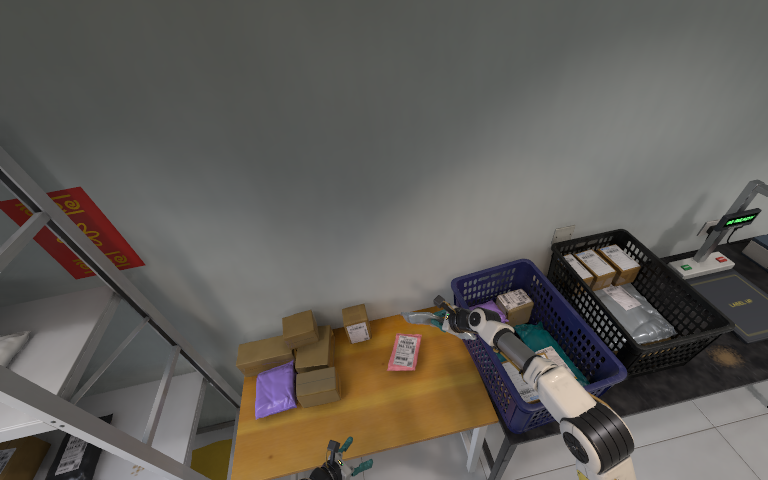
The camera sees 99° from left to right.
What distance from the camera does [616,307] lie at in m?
1.306

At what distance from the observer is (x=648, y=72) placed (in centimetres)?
97.3

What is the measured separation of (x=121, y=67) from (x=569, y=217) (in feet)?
4.818

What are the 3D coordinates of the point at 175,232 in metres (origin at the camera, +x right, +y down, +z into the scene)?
(-0.647, -0.023, 1.028)

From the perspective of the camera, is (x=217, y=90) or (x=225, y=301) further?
(x=225, y=301)

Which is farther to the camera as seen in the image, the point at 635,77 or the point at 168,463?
the point at 168,463

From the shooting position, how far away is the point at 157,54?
72.9 cm

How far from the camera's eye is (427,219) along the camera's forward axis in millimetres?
1184

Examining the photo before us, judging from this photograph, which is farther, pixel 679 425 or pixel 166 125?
pixel 679 425

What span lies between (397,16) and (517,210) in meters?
0.778

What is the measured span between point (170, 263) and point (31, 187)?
15.45 inches

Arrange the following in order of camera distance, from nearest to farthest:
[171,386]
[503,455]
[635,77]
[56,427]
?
[56,427]
[635,77]
[503,455]
[171,386]

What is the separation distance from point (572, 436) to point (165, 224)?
1143 millimetres

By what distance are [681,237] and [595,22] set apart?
121.9cm

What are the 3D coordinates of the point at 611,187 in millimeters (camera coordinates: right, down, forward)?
(858, -198, 1250)

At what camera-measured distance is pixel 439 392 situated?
1.245m

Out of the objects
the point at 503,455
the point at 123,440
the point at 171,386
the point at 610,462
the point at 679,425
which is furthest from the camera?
the point at 679,425

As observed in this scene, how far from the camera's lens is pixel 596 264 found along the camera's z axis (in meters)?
1.349

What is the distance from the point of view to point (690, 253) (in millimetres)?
1589

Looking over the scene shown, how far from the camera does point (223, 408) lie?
1.789 m

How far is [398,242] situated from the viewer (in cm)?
123.1

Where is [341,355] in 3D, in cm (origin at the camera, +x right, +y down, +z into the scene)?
(-18.0, 48.8, 140.1)

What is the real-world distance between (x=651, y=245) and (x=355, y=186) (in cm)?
143.8
